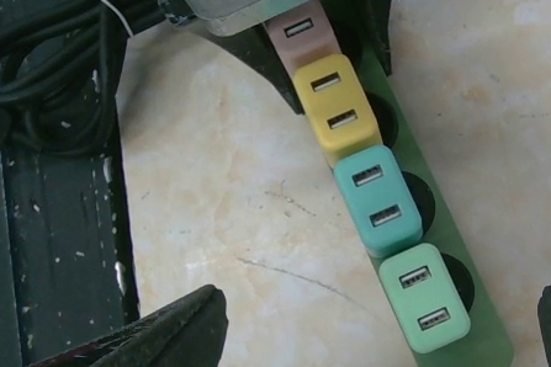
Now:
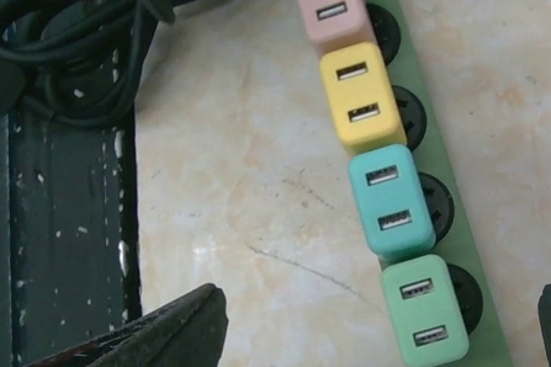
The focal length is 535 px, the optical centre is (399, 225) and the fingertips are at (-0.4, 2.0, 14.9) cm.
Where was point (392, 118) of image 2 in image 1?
[370, 122]
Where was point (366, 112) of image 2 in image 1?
[344, 119]
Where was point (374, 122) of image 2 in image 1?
[353, 127]
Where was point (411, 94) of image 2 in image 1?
[382, 100]
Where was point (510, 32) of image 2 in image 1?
[471, 33]
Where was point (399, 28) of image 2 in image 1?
[362, 40]
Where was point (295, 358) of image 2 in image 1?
[289, 360]
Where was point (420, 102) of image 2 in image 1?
[391, 108]
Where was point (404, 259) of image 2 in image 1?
[399, 251]
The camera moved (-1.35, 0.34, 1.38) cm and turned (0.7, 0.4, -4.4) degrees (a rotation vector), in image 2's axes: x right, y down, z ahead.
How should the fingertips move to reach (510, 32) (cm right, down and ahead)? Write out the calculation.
In image 1: (471, 33)
Lens distortion: small
With the camera's turn undone = (471, 33) rotated by (-0.7, -0.4, 4.4) degrees = (481, 46)
Parallax in x = 481 - 510 = -29 px
Pixels from centre = 481 - 399 = 82 px
Depth = (focal length * move right - pixels from centre * move ahead) / parallax = (535 * (-1.35) - 82 * 1.38) / (-29) = (-722.25 - 113.16) / (-29) = -835.41 / (-29) = 28.8 cm
Right of the camera = (x - centre x) * depth / focal length = (510 - 399) * 28.8 / 535 = 6.0 cm
Down from the camera = (y - centre y) * depth / focal length = (32 - 225) * 28.8 / 535 = -10.4 cm
From the fingertips = (right, down, depth) - fingertips = (6.0, -10.4, 28.8) - (-0.4, 2.0, 14.9) = (6.4, -12.4, 13.9) cm
Between the fingers? no
